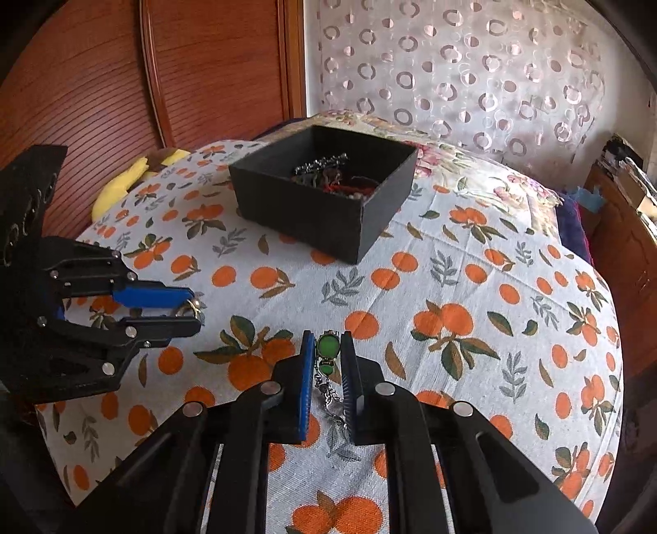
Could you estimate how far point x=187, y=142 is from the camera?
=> 76.3 cm.
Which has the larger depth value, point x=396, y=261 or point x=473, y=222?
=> Point x=473, y=222.
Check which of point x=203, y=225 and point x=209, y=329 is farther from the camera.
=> Point x=203, y=225.
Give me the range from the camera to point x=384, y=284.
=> 17.9 cm.
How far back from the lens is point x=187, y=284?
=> 18.1 cm.
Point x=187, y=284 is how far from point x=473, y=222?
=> 27.4 cm.
